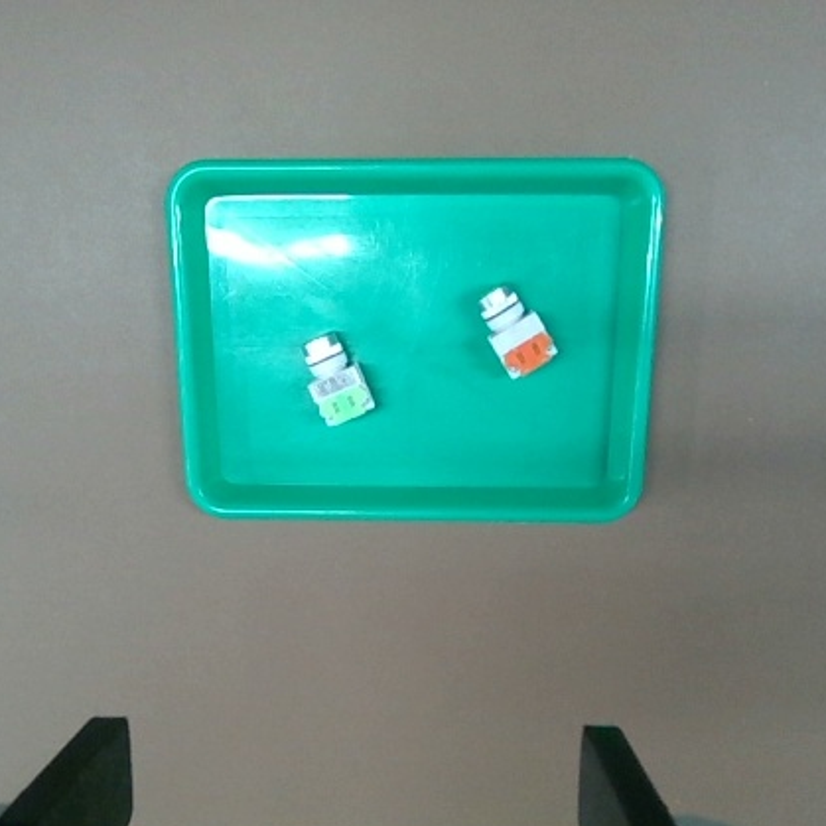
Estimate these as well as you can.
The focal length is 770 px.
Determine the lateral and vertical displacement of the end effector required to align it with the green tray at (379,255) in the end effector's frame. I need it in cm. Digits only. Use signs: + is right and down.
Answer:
(-0.8, -19.0)
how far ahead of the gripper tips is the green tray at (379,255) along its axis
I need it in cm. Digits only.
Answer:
40.0
